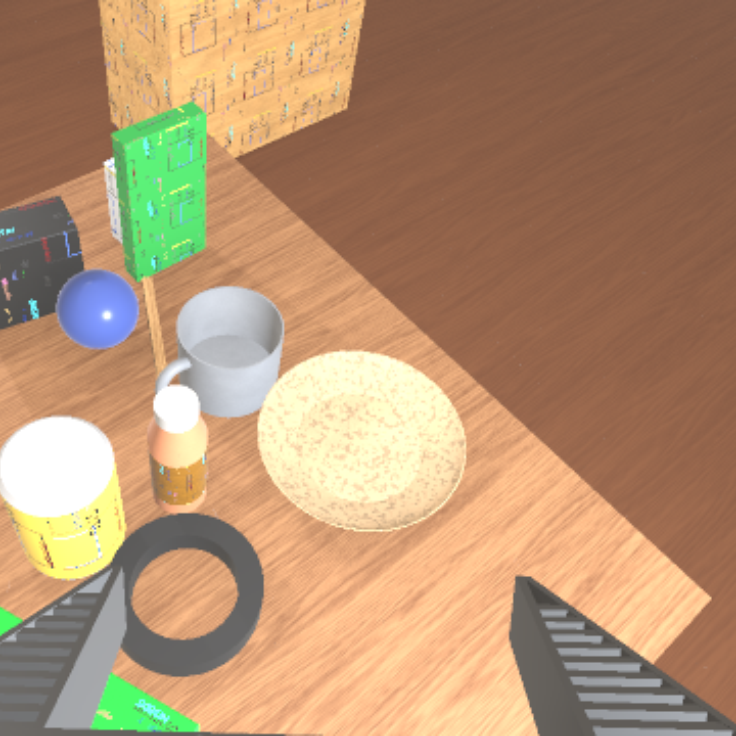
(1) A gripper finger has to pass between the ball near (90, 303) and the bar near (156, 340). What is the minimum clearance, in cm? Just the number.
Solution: 0.8
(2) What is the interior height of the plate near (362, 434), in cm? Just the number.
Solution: 1.8
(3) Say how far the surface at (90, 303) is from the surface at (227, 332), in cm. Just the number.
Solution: 12.4
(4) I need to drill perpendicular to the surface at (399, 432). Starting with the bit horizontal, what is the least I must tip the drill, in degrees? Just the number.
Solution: 90
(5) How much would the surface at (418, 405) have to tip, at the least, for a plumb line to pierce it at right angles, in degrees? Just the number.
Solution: 25
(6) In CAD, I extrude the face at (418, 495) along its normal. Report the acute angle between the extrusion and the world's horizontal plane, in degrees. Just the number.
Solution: 65
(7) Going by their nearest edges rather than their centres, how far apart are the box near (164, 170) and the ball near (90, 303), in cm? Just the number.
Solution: 3.3
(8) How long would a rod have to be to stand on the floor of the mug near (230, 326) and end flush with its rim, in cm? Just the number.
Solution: 6.2
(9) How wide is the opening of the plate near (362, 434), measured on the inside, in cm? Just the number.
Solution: 17.0
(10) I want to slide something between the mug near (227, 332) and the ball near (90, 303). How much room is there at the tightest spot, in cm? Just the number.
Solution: 4.3
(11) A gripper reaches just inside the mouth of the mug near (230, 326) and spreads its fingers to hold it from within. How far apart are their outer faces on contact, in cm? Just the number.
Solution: 8.3
